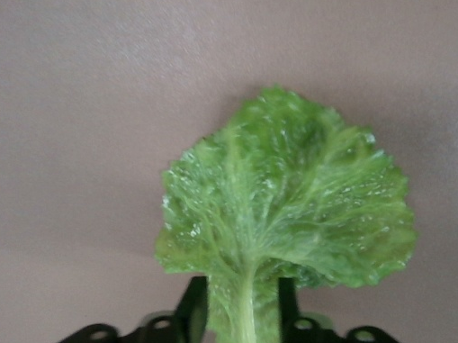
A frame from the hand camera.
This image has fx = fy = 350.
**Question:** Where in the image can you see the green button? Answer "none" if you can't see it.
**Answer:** none

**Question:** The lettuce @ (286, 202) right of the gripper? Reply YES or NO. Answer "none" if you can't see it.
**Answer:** YES.

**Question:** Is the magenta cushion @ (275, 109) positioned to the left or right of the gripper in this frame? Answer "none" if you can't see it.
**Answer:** none

